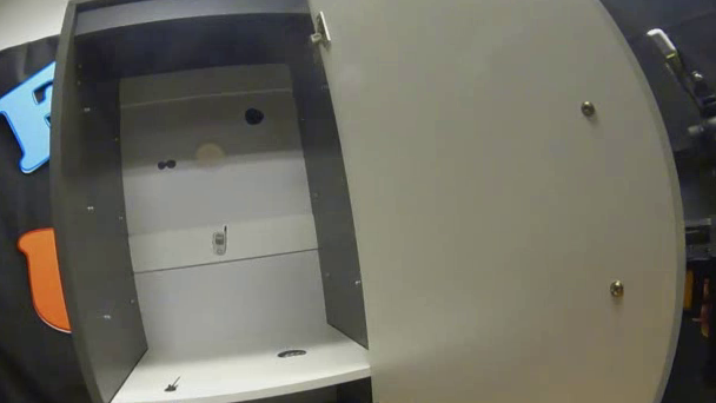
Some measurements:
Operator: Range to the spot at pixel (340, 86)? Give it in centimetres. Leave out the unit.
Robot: 44.3
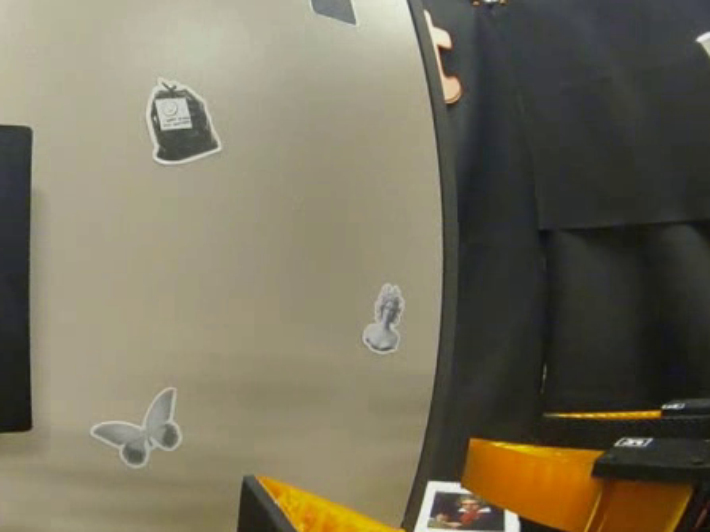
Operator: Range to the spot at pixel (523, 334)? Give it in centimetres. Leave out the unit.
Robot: 109.0
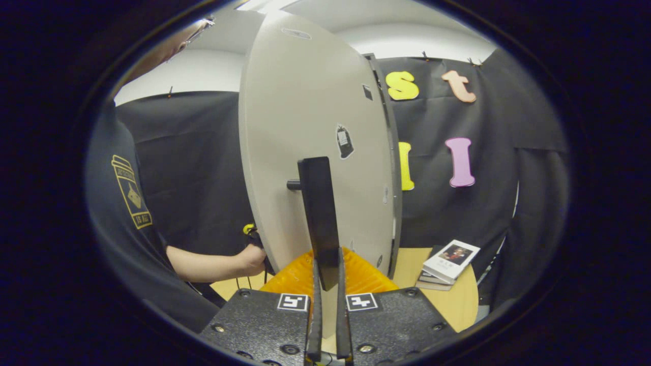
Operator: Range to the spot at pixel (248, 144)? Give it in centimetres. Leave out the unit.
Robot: 10.3
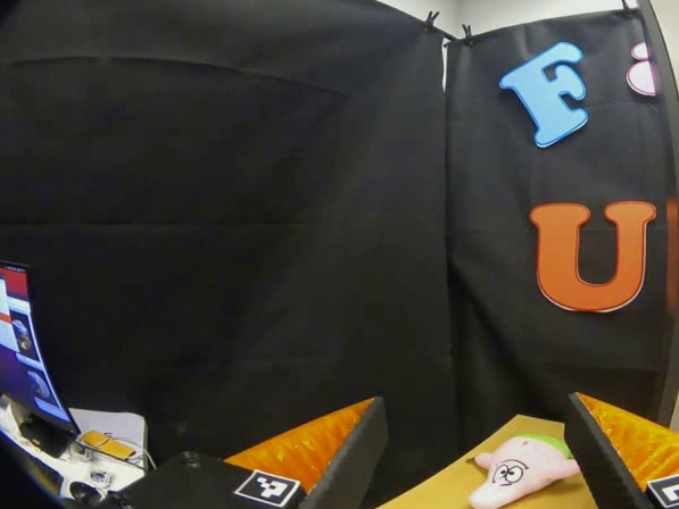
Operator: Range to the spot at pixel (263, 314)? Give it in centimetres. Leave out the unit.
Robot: 76.1
